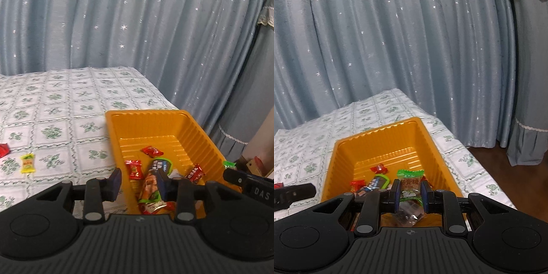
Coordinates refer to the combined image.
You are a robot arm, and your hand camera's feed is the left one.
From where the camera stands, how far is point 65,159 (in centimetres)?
29.7

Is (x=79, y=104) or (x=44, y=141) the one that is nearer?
(x=44, y=141)

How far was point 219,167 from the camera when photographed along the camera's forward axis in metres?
0.283

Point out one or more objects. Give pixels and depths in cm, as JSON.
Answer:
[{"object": "orange plastic tray", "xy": [198, 134], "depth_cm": 34.5}, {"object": "yellow candy", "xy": [27, 163], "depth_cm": 26.0}, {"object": "long bar", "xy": [152, 183], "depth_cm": 24.3}]

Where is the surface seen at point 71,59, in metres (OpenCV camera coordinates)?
(-0.316, -0.371, 0.646)

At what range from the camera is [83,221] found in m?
0.059

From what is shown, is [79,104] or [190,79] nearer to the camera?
[79,104]

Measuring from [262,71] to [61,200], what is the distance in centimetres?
124.6

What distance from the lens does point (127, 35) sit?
0.655 metres

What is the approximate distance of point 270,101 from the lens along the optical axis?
0.871m

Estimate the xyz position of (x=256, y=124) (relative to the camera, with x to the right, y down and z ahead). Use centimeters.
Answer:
(99.1, -9.4, 102.8)

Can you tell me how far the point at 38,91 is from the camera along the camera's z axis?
45.7 cm

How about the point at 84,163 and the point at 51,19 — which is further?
the point at 51,19

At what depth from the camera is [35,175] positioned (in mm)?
251

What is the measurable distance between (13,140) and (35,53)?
1.836 feet

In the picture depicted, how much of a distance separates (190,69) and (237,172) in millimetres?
1025

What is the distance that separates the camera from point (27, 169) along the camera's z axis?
0.824 ft

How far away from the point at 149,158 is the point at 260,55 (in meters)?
1.120
